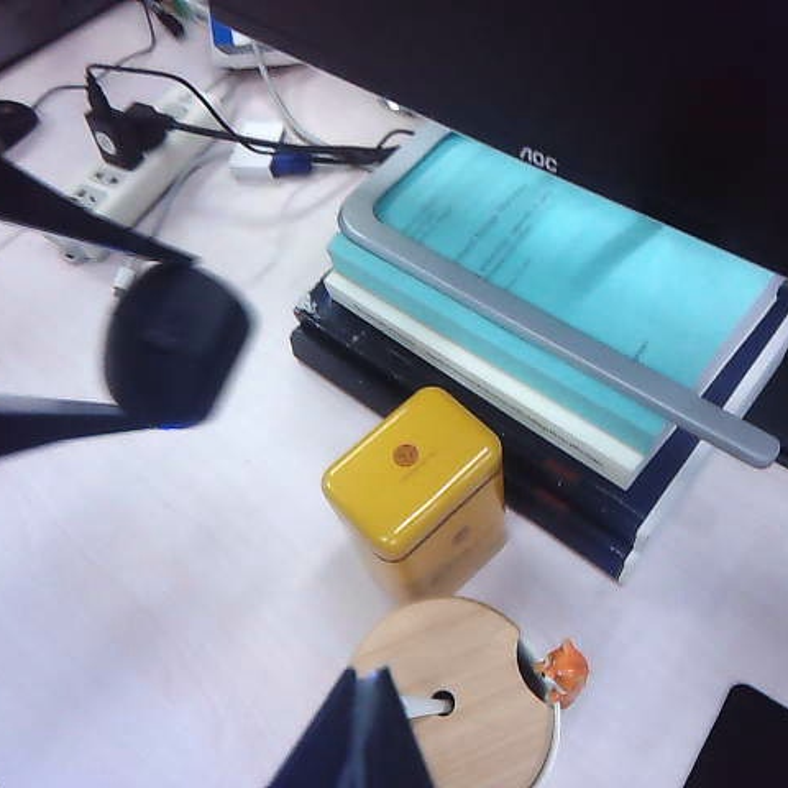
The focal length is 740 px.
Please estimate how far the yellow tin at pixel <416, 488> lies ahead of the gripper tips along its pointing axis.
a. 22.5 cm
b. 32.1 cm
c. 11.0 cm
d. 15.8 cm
a. 22.5 cm
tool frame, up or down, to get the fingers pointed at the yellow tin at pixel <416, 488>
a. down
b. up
a. down
